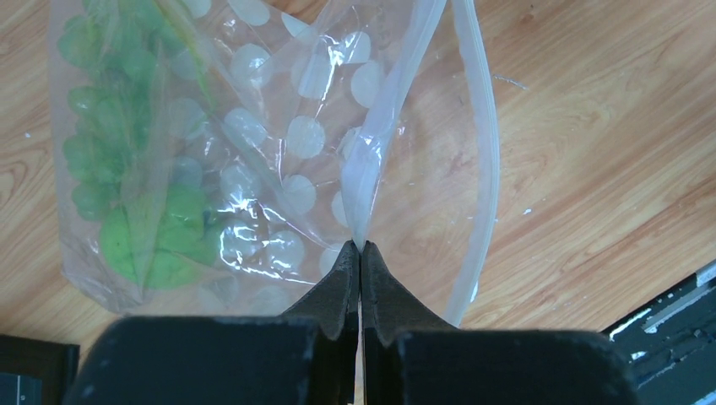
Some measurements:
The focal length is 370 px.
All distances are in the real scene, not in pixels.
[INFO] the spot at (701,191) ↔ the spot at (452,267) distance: 212 mm.
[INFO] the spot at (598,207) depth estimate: 290 mm.
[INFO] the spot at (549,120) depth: 271 mm.
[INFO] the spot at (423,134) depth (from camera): 267 mm.
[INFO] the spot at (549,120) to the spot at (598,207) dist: 84 mm.
